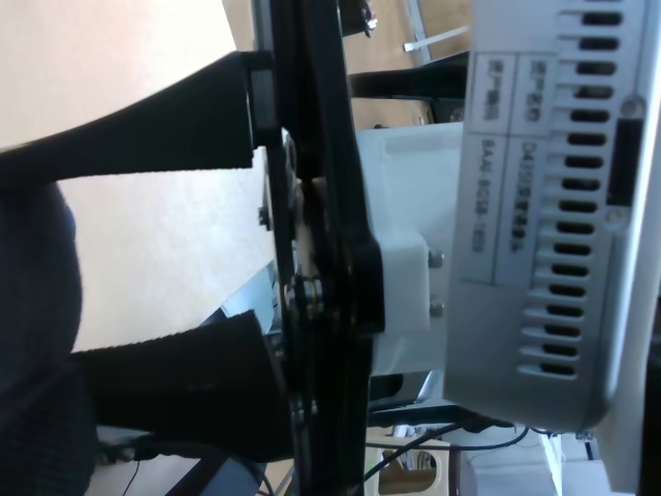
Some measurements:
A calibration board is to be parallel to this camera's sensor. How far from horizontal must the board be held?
around 69°
